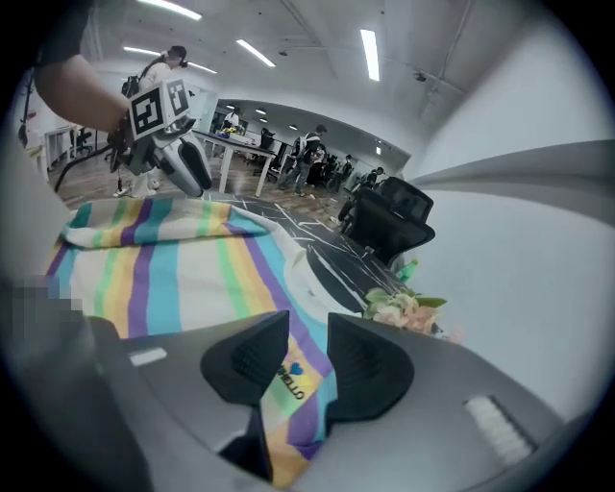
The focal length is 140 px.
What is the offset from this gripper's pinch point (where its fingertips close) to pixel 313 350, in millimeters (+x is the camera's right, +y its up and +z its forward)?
(10, -73, 38)

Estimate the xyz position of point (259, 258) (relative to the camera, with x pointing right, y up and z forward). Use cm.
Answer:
(-8.5, -2.8, 23.5)

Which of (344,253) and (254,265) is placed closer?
(254,265)

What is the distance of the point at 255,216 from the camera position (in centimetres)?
29.0

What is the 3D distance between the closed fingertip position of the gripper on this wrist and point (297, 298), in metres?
0.100

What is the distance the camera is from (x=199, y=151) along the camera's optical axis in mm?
208

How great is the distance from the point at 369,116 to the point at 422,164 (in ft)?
6.021

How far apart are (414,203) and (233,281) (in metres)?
0.854

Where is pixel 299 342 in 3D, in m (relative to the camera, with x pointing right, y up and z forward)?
(-0.013, -0.118, 0.148)

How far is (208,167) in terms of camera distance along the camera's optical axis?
0.235m

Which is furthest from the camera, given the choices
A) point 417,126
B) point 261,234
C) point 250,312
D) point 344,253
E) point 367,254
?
point 417,126

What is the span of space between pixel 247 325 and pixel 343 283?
23.3 cm

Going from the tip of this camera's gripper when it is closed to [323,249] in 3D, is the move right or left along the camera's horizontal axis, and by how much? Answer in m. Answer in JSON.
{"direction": "right", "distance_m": 0.038}

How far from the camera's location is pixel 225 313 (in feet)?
0.458

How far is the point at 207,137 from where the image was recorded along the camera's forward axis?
1.403 metres

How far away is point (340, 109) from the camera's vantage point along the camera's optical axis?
2.865 m

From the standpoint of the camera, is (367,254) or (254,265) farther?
(367,254)

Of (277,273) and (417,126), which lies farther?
(417,126)

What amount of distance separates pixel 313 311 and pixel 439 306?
0.568 ft

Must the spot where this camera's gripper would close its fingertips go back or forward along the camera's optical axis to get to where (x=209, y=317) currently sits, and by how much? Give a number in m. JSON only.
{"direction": "forward", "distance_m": 0.021}

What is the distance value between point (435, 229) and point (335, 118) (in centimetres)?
364.2

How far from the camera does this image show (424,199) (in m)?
0.635

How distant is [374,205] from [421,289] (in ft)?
2.237

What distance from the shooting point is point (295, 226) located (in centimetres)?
39.3

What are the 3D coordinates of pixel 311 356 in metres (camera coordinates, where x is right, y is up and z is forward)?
(0.001, -0.130, 0.137)

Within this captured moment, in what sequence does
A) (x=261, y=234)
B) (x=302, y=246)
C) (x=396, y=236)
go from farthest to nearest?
1. (x=396, y=236)
2. (x=302, y=246)
3. (x=261, y=234)

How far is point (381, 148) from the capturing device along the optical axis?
3.552 m
